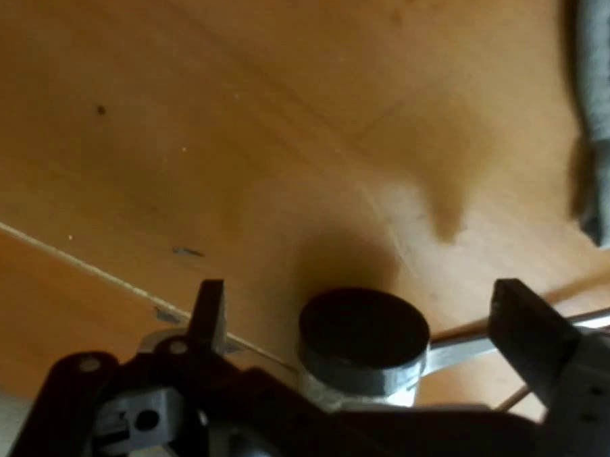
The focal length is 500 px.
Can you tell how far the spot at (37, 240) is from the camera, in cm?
17
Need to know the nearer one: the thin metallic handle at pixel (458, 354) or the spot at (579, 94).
spot at (579, 94)
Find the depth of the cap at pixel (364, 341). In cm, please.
17
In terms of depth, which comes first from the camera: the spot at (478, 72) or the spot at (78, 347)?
spot at (478, 72)
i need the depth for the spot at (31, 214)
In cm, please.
17
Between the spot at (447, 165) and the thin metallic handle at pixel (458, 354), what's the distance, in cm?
8
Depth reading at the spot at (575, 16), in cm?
14
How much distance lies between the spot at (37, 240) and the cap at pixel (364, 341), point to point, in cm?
12
